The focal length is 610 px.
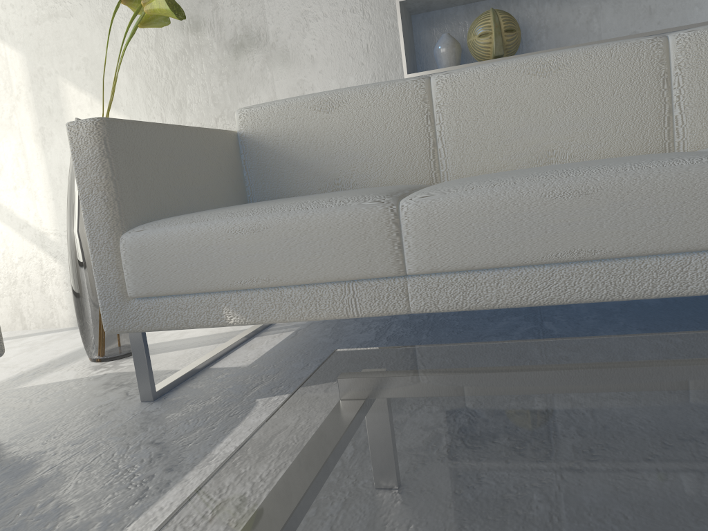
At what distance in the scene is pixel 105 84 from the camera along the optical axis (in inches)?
83.0

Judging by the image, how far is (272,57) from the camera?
6.36 feet

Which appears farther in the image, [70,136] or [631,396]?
[70,136]

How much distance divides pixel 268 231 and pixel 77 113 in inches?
55.1

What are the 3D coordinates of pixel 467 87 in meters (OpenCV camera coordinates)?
(0.29, -0.46, 1.57)

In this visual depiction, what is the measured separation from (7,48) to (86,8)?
14.2 inches

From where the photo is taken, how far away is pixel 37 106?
2.19m

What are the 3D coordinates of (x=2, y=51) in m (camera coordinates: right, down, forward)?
(-1.26, -0.77, 2.20)

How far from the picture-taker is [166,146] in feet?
4.61

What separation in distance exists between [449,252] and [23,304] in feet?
6.40

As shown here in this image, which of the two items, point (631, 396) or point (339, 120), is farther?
point (339, 120)

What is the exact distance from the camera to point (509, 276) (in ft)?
3.41

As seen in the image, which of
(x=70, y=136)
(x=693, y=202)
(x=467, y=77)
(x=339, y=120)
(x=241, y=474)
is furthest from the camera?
(x=339, y=120)

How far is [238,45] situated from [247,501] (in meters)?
1.79

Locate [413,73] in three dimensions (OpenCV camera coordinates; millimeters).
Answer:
(178, -572, 1829)

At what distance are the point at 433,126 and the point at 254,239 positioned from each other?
2.31 ft

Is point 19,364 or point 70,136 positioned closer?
point 70,136

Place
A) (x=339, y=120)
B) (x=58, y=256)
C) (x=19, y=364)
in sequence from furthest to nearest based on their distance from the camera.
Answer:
(x=58, y=256) > (x=19, y=364) > (x=339, y=120)

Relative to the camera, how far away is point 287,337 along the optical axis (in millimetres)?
1697

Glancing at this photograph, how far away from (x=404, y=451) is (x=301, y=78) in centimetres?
164

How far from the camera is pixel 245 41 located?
6.41 feet

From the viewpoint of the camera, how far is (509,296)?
3.42ft

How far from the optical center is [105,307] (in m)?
1.26
